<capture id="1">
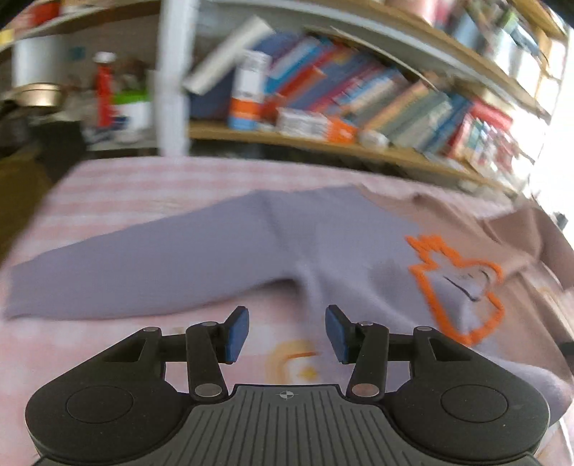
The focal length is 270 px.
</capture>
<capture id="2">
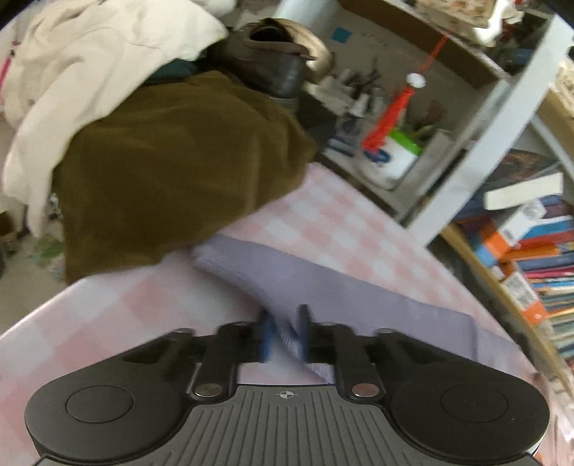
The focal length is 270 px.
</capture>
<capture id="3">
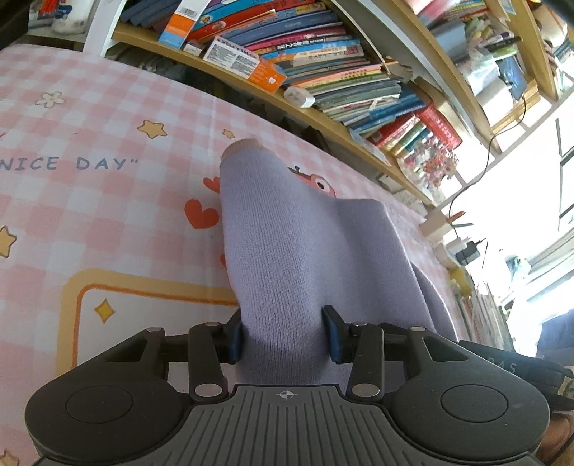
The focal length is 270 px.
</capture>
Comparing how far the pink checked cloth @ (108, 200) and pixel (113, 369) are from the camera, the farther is the pink checked cloth @ (108, 200).
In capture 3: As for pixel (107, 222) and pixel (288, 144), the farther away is pixel (288, 144).
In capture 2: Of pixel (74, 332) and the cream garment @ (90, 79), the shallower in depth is pixel (74, 332).
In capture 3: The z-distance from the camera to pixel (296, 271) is 0.131 m.
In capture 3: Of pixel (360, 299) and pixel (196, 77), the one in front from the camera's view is pixel (360, 299).
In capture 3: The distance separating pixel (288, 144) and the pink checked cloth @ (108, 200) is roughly 0.316 m.
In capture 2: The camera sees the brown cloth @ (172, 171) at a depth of 0.153 m.
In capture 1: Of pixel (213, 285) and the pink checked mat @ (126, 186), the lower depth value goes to pixel (213, 285).
